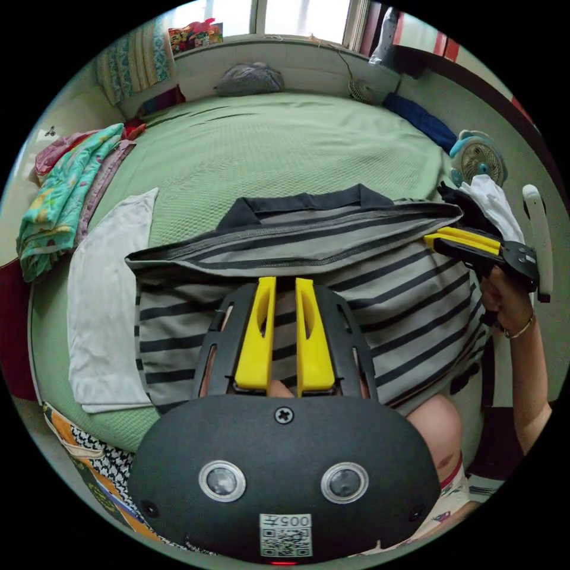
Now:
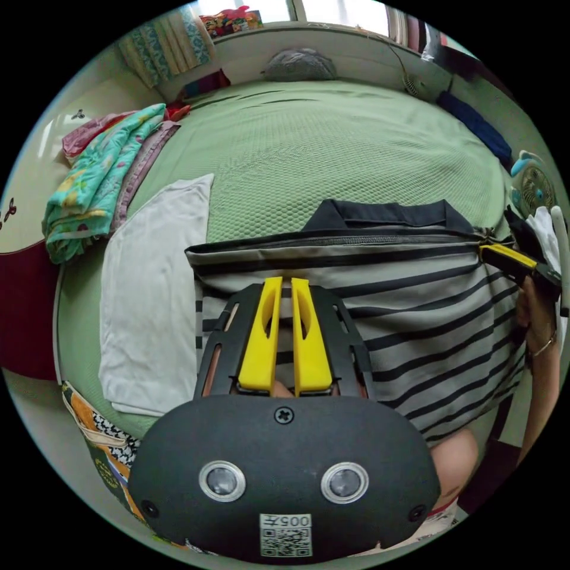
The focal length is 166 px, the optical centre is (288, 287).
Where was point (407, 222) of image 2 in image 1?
[315, 207]
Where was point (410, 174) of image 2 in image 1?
[326, 168]
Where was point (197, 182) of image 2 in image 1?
[144, 196]
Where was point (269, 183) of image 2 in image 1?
[199, 191]
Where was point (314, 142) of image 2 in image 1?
[242, 152]
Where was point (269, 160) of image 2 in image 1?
[202, 172]
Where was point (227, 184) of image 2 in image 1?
[167, 196]
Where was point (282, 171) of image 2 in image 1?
[211, 180]
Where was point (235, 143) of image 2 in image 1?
[178, 159]
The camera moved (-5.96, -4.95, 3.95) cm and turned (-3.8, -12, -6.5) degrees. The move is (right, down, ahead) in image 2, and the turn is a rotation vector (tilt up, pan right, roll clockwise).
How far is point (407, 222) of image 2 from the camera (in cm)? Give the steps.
Same point in image 1: (315, 207)
Lens distortion: too large to triangulate
Estimated depth ≈ 19.0 cm
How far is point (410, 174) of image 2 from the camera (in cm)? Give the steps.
Same point in image 1: (326, 168)
Lens distortion: too large to triangulate
Estimated depth ≈ 21.8 cm
